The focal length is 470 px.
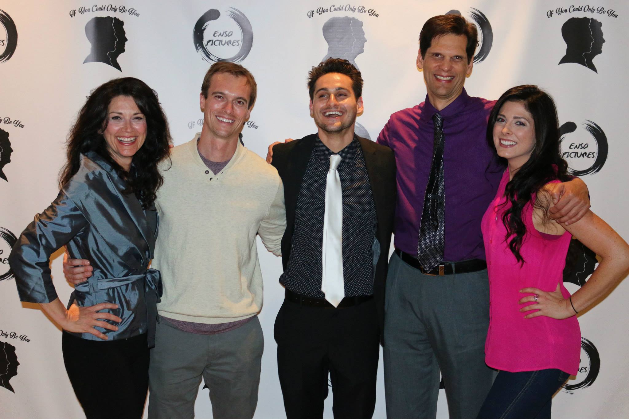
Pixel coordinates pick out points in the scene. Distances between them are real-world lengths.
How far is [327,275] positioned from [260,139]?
47.4 inches

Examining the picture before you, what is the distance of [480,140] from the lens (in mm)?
2332

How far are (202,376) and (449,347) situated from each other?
1.26 m

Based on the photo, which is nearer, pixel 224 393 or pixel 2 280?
pixel 224 393

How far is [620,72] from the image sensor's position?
9.43 feet

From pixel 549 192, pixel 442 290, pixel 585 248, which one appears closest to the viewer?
pixel 549 192

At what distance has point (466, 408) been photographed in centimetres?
225

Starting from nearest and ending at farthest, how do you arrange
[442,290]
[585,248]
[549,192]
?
[549,192] < [442,290] < [585,248]

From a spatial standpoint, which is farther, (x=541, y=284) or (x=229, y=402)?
(x=229, y=402)

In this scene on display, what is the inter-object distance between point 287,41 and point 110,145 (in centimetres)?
139

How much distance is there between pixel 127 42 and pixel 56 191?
1057 millimetres

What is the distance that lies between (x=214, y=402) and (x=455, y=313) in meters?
1.30

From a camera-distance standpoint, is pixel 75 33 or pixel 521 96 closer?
pixel 521 96

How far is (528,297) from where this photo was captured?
1940mm

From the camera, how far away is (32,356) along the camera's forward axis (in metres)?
3.14

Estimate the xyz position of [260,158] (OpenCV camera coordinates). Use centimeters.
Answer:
(-29, -27, 250)

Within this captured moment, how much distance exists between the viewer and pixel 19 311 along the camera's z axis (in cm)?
312

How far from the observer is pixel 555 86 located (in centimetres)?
291

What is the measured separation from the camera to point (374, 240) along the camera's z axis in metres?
2.40

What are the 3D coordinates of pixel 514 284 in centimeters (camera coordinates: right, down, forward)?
(84, 31, 198)

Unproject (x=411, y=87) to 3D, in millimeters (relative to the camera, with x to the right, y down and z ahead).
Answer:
(610, -771, 2984)

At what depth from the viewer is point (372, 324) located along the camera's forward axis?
2.35 metres

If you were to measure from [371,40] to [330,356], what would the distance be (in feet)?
6.29
